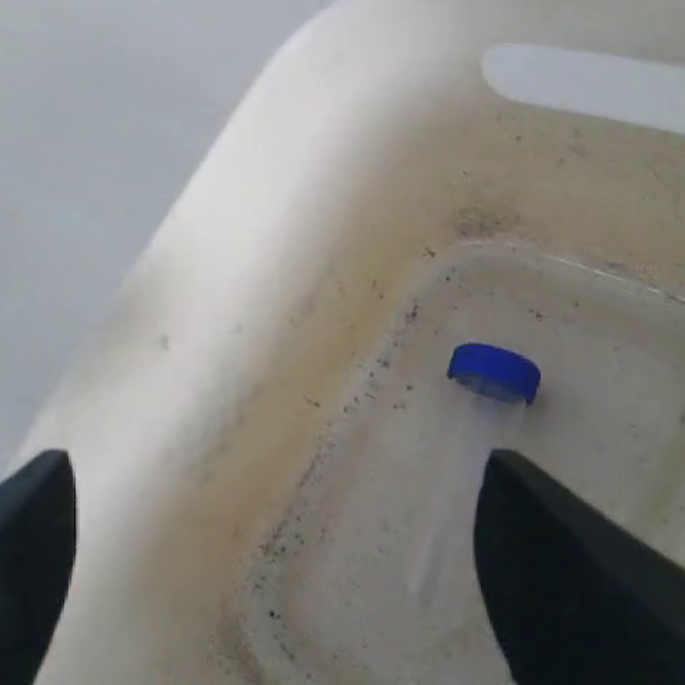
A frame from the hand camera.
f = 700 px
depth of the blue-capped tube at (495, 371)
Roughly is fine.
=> 29 centimeters.
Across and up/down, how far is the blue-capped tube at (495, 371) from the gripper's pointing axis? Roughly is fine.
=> Shift 9 centimeters to the right and 5 centimeters down.
